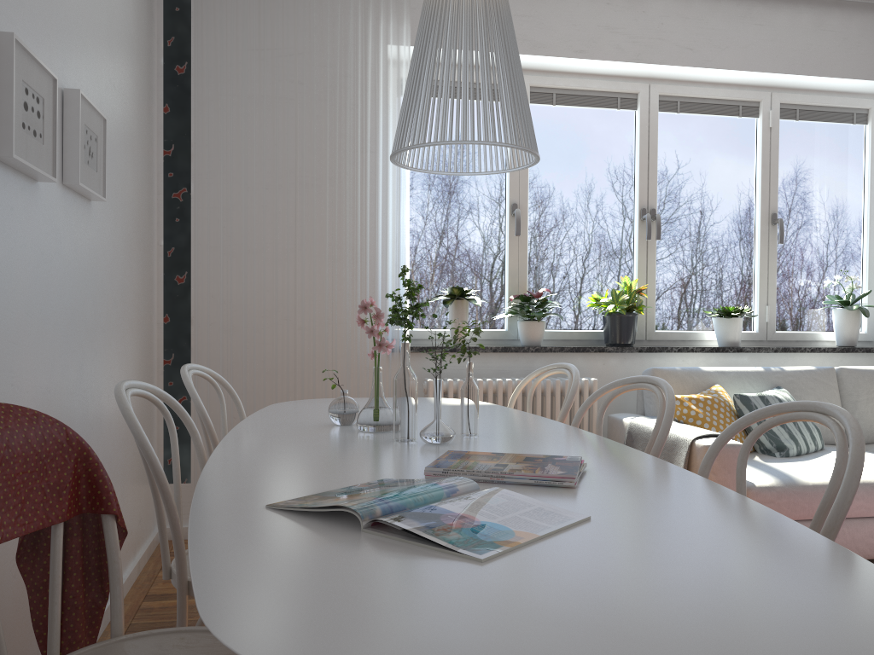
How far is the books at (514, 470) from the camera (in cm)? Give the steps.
Endpoints: (429, 464), (582, 471)
Real span: about 28.7 cm
Apparent span = sqrt((582 - 429)^2 + (471 - 464)^2) = 153 px
Focal length: about 760 px
Depth = focal length * real span / apparent span = 760 * 28.7 / 153 = 142.6 cm
